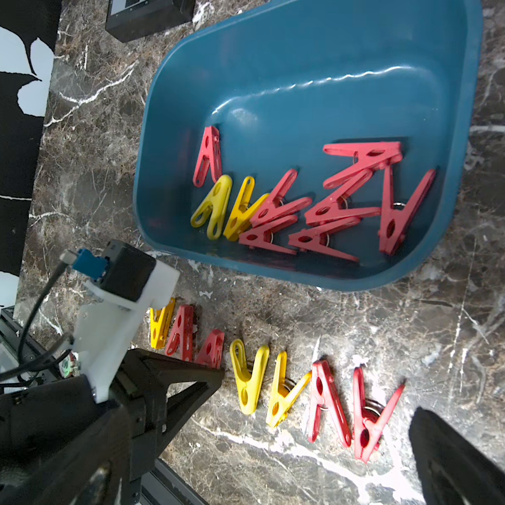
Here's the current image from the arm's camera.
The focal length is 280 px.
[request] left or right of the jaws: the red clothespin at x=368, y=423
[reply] right
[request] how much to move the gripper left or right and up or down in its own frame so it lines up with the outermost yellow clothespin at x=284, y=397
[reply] 1.2 centimetres right; 10.3 centimetres down
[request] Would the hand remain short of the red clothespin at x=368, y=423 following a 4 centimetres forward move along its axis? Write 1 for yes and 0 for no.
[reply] 1
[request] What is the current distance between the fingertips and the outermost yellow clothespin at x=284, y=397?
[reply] roughly 14.0 centimetres
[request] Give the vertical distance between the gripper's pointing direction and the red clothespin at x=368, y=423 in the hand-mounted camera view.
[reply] 8.9 centimetres down
